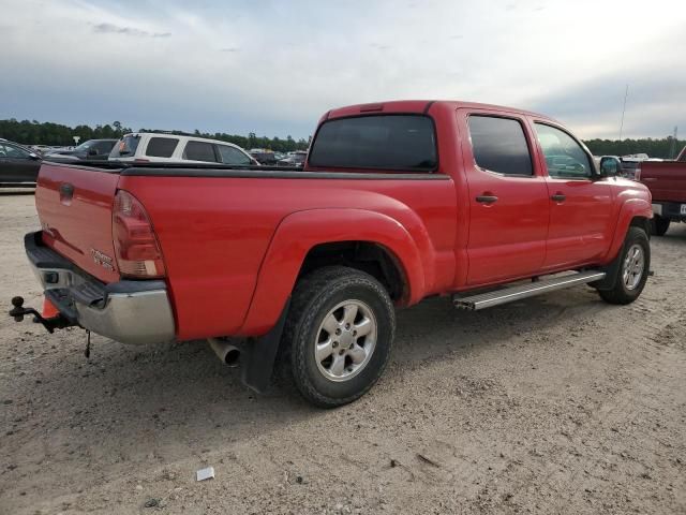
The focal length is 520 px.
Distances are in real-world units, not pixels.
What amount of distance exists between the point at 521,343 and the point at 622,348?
0.80 metres

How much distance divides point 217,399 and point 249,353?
1.85ft

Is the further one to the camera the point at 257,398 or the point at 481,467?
the point at 257,398

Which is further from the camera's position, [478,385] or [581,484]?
[478,385]

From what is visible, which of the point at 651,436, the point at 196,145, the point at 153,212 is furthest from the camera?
the point at 196,145

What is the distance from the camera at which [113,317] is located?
7.77 feet

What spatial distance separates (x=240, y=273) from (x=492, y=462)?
1.58 m

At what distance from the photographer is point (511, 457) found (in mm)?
2676

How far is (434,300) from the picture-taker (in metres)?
5.49

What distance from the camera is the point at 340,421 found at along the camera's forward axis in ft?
9.95

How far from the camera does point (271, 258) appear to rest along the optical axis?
2.68 metres

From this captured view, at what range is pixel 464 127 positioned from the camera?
3.80m

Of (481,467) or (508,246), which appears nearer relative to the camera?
(481,467)

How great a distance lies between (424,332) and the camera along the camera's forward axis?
4559 millimetres

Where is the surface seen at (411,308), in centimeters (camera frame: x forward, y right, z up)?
(523, 68, -51)

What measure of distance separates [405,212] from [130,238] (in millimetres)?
1647

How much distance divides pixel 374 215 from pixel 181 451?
5.42ft

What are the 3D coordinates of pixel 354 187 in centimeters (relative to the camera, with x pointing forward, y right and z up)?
(306, 7, 41)

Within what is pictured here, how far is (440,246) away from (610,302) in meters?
2.94

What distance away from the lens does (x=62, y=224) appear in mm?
3100

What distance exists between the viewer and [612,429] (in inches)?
116

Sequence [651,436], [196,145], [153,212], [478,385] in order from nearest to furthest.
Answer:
1. [153,212]
2. [651,436]
3. [478,385]
4. [196,145]

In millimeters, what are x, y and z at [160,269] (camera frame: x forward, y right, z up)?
(2393, -833, -56)
